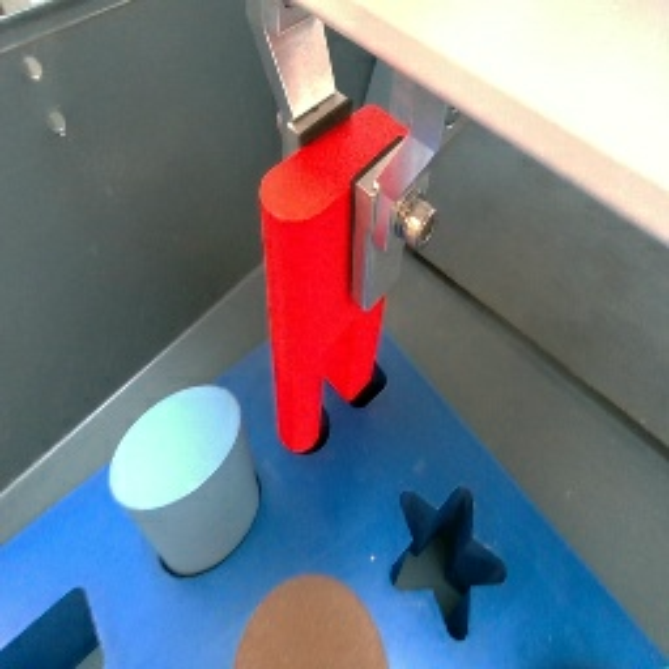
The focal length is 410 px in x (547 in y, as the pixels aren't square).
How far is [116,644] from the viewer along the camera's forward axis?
148 millimetres

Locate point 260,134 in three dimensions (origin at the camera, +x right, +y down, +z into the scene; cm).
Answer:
(-4.6, -10.4, 28.2)

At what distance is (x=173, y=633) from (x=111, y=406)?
138 mm

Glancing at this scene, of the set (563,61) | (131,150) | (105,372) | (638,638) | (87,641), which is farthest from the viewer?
(105,372)

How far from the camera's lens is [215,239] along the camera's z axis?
280mm

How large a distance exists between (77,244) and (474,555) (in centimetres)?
23.2

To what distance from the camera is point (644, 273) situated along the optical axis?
0.240 metres

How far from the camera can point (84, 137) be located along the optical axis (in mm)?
211

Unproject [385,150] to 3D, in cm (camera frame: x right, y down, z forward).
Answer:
(1.8, -4.3, 12.6)

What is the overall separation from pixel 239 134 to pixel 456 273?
170 mm

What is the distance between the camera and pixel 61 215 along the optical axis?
0.212 meters

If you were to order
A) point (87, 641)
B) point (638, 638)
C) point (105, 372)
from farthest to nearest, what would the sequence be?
point (105, 372), point (87, 641), point (638, 638)

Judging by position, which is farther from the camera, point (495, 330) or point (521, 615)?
point (495, 330)

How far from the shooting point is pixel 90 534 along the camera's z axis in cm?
16.7

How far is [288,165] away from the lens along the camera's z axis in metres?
0.126

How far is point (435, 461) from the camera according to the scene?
0.603 feet

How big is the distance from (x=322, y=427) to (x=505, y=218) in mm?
177

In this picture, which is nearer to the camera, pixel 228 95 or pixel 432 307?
pixel 228 95

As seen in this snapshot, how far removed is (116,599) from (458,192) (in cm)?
27.5

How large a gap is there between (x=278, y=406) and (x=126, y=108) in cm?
15.3

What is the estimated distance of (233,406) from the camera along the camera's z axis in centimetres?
13.8

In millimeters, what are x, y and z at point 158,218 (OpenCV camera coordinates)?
(-103, -53, 248)
